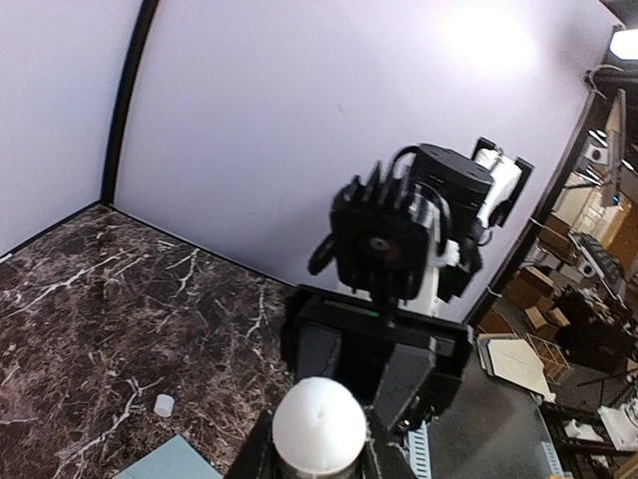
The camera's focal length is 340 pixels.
Question: Give me the depth of the wall at (x=488, y=41). In centimeters, please. Number only.
Answer: 55.5

Question: Give me the depth of the spot at pixel (x=114, y=149). In centimeters, please. Number only.
Answer: 75.0

Question: Give me the depth of the spot at pixel (x=501, y=421). In centimeters, please. Number only.
Answer: 58.2

Question: Give me the depth of the spot at pixel (x=287, y=276). In centimeters, please. Number only.
Answer: 83.9

Question: Give me the depth of the spot at pixel (x=314, y=315). In centimeters, please. Number only.
Answer: 16.8

Question: Give me the depth of the spot at pixel (x=552, y=455). In centimeters, please. Number only.
Answer: 51.9

